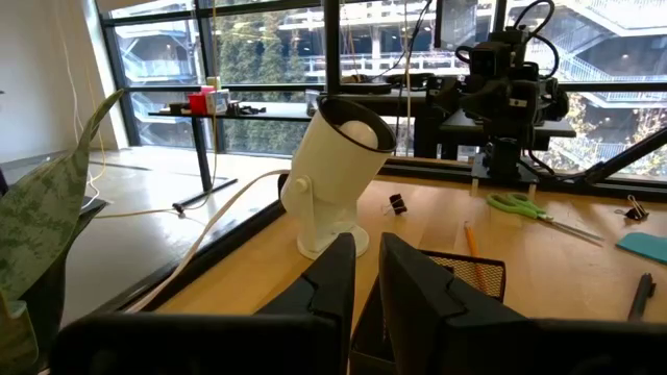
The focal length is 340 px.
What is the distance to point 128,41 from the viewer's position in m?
3.391

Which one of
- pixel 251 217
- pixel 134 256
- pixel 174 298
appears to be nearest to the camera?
pixel 174 298

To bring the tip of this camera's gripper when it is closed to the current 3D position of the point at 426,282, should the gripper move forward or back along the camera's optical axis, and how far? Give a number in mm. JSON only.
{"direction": "back", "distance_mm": 39}

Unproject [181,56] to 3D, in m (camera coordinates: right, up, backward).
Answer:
(-1.504, 1.304, -3.260)

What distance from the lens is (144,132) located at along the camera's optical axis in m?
3.766

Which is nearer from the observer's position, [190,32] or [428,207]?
[428,207]

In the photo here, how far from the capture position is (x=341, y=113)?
43.6cm

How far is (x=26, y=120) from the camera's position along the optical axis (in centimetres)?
298.1

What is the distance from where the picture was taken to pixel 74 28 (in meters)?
3.185

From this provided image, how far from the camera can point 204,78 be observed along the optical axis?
326.4 cm

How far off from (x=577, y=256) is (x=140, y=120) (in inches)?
166.14

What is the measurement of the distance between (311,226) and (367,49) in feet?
8.142

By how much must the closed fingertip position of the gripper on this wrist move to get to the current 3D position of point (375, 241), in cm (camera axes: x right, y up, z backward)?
(4.6, -5.3, -37.5)

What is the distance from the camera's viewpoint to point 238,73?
306.5 centimetres

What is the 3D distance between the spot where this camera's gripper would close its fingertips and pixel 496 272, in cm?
29.5

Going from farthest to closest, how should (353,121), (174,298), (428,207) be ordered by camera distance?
(428,207)
(353,121)
(174,298)

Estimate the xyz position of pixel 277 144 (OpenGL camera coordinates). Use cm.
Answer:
(-54.6, 43.3, -314.8)

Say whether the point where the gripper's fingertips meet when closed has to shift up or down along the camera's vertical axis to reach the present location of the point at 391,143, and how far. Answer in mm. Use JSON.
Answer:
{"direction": "up", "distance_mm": 79}

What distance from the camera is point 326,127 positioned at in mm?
374

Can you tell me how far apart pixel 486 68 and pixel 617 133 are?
7.537 ft

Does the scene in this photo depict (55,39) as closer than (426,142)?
No

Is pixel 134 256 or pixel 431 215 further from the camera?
pixel 134 256

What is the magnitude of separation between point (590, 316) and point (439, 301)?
0.369m

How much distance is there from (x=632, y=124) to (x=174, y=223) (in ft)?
10.098

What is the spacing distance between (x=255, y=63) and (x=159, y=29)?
1112 millimetres

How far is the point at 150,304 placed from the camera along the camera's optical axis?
0.340 metres

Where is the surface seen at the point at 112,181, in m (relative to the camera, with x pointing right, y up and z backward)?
(-2.050, 0.082, -3.057)
